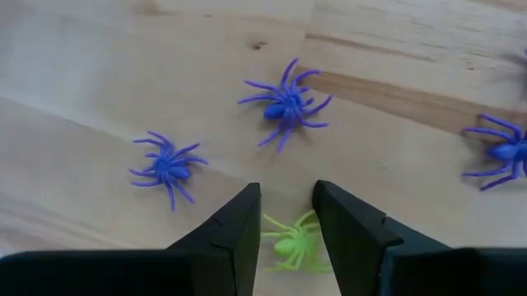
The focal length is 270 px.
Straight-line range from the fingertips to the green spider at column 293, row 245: 2.4 cm.
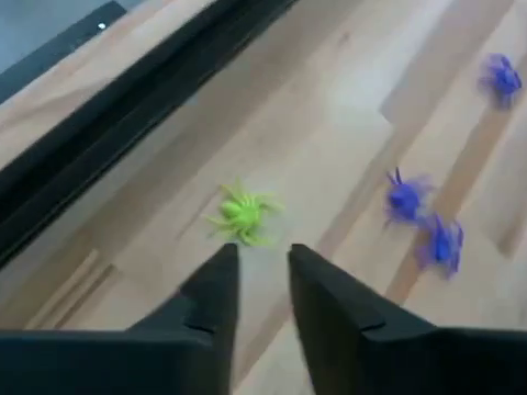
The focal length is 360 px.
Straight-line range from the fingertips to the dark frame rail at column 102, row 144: 7.4 cm.
